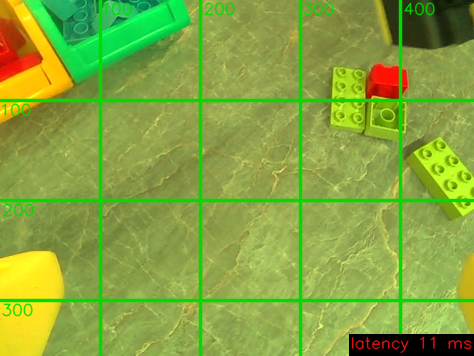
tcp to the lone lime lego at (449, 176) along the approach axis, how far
Roughly 21.5 cm.
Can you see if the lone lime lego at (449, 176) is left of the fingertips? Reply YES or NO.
NO.
